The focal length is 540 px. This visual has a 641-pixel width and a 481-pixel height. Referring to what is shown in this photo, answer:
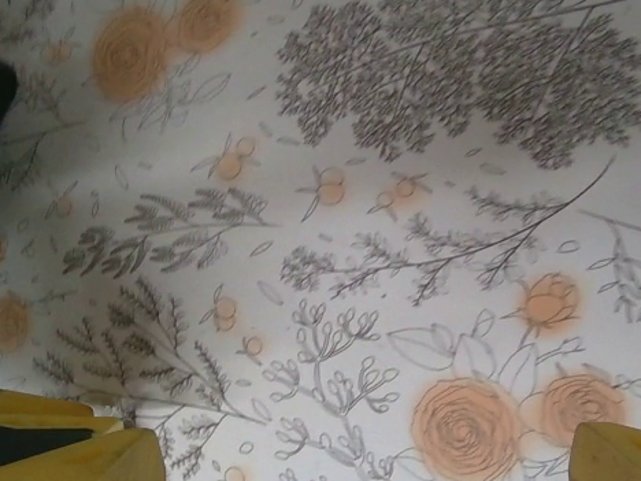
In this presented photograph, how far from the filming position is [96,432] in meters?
0.192

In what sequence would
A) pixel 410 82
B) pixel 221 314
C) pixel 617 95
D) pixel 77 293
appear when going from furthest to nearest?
pixel 77 293 > pixel 221 314 > pixel 410 82 > pixel 617 95

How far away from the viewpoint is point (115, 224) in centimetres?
25.1

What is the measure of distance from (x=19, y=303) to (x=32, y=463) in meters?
0.215

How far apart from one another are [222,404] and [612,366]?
15.2 centimetres

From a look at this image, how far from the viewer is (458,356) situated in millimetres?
194

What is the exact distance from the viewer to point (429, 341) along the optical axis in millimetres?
198

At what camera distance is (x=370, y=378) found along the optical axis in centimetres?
20.5

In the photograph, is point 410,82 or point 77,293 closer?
point 410,82

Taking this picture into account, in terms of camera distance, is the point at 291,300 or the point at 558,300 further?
the point at 291,300

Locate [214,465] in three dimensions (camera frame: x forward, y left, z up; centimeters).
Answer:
(22.5, 4.4, -9.4)

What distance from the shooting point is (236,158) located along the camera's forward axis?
232 millimetres

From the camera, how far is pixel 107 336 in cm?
24.9

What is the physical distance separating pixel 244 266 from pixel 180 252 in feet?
0.105

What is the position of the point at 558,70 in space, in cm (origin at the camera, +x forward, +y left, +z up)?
(18.8, -8.7, 6.2)

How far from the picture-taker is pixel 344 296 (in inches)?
8.29

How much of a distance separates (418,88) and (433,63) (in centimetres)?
1.1

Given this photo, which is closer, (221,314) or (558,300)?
(558,300)

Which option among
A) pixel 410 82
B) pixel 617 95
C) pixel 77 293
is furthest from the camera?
pixel 77 293

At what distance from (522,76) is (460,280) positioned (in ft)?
0.259

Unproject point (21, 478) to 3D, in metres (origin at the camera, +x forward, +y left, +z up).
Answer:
(0.075, 0.041, -0.033)

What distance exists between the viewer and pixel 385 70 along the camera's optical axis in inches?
8.33
